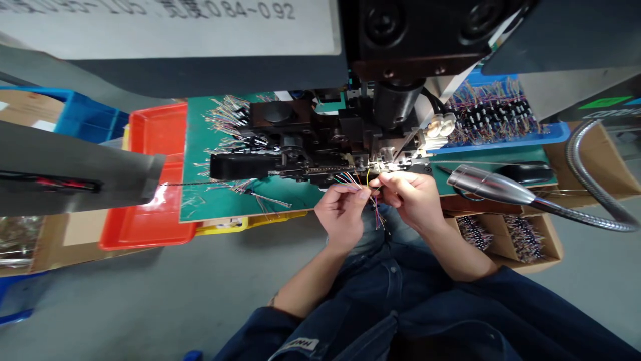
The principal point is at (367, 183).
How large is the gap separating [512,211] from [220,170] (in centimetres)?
72.8

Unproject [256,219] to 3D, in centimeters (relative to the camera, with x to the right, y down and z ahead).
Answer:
(-39.5, 17.1, 56.2)

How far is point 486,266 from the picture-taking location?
281 mm

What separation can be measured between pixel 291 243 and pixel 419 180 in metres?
1.060

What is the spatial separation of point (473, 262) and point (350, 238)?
222 millimetres

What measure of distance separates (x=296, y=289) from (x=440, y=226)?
278mm

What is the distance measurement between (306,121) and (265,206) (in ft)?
0.947

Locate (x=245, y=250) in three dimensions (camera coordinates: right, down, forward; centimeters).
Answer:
(-80.5, 59.4, 104.0)

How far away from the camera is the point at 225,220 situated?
0.489m

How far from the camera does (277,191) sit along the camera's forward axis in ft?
1.084

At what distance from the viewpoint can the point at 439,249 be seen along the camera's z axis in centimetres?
26.5

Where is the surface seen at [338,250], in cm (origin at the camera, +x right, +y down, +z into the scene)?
(-4.3, 13.7, 24.2)

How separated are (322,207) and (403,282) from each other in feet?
0.854

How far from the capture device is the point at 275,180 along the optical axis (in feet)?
1.115

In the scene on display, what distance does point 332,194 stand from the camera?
0.225 m

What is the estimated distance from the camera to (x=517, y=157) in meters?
0.361

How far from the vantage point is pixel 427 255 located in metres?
0.365

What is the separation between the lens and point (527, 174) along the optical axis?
34.6cm

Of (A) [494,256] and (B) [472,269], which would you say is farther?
(A) [494,256]
